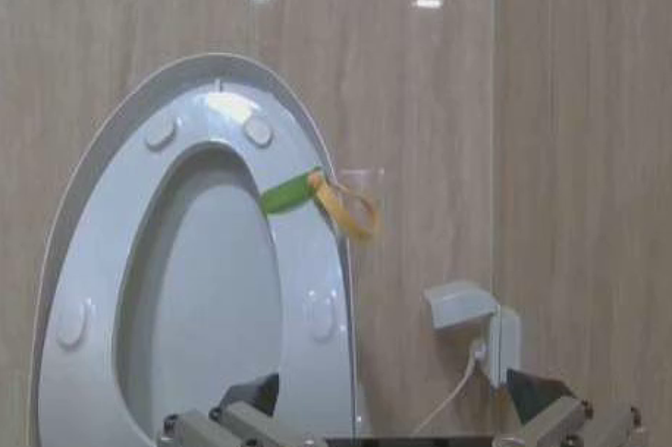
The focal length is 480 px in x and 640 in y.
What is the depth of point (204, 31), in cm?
89.9
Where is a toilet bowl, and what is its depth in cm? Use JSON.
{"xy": [182, 293], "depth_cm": 63.3}
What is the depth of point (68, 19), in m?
0.877
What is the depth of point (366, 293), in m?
0.953
